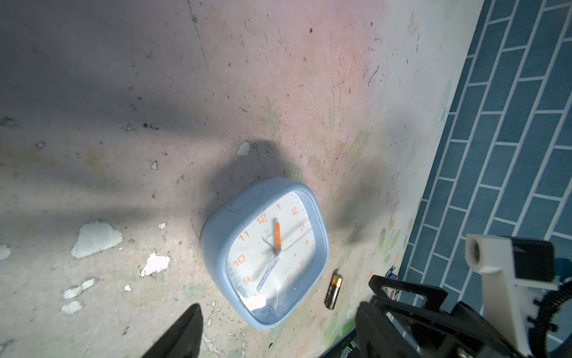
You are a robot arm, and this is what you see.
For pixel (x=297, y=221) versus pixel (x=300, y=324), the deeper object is pixel (x=300, y=324).
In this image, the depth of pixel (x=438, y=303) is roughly twenty-two centimetres.
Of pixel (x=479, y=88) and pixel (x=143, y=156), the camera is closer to pixel (x=143, y=156).
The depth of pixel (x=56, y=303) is ten centimetres.
